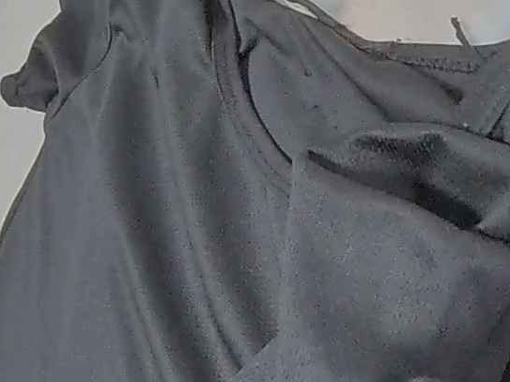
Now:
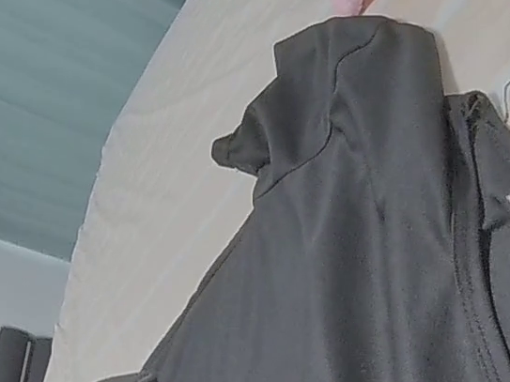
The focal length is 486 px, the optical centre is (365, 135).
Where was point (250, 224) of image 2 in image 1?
[43, 152]
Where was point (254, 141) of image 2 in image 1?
[41, 72]
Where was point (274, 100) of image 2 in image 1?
[59, 31]
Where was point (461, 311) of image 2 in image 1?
[228, 119]
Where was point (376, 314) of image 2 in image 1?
[159, 161]
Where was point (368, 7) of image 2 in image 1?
out of view
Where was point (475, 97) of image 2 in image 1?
out of view
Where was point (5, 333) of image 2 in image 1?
out of view
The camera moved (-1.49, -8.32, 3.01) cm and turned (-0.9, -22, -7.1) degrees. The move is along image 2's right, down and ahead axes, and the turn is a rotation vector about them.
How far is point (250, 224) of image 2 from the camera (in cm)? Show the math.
Match in image 1: (43, 152)
Lens distortion: too large to triangulate
Depth ≈ 36.2 cm
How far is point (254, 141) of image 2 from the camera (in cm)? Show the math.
Match in image 1: (41, 72)
Lens distortion: too large to triangulate
Depth ≈ 37.8 cm
